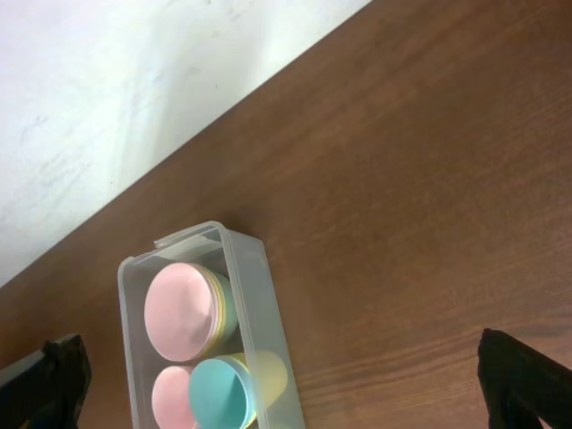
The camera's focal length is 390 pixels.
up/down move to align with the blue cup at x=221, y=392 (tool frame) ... 10.3 inches down
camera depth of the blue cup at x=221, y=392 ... 15.6 inches
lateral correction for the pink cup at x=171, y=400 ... left
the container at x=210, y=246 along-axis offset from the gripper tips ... 14.3 inches
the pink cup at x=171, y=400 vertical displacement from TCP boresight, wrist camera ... 12.4 inches down
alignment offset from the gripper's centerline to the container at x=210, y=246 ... 3.3 inches left; 6.9 inches down
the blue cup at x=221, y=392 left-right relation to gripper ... left
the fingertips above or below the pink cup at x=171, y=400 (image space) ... above
